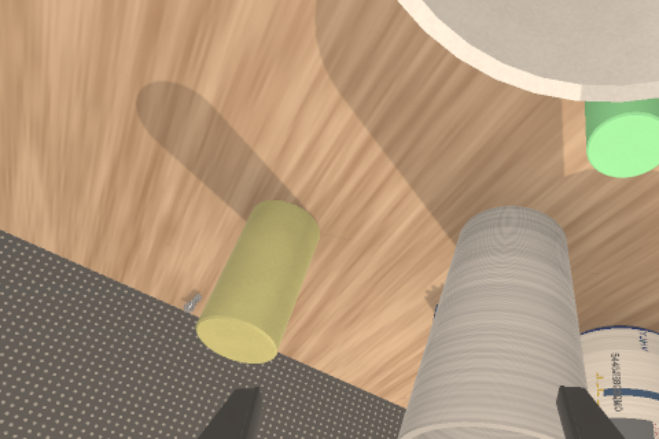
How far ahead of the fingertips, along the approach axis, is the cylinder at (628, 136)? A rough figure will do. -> Approximately 6 cm
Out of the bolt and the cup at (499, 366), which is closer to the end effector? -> The cup
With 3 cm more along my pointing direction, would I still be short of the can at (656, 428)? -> Yep
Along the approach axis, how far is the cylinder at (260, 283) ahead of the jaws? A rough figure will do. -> Approximately 8 cm
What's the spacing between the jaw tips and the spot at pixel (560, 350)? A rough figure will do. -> Approximately 7 cm
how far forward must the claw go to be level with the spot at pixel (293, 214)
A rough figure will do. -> Approximately 12 cm
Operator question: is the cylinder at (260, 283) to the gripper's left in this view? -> Yep
